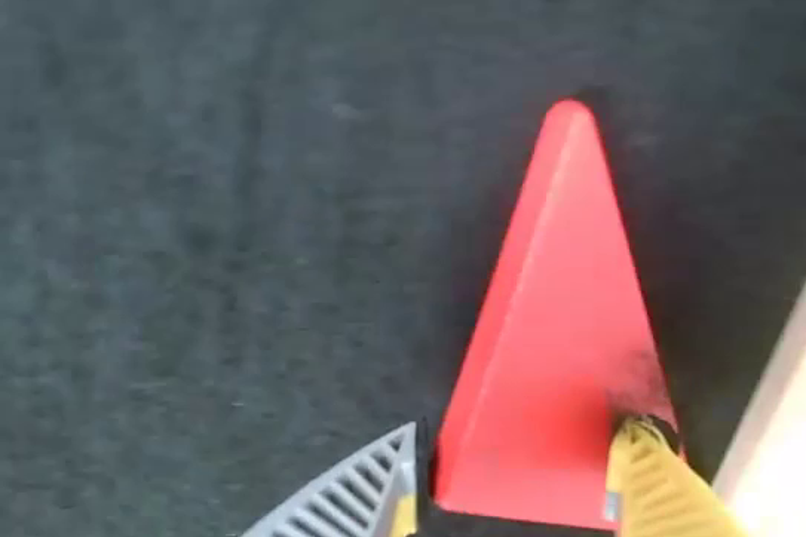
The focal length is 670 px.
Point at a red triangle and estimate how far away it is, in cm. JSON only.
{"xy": [561, 350], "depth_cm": 11.7}
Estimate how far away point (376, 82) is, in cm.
10.1
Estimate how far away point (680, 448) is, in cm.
13.3
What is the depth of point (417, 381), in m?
0.125
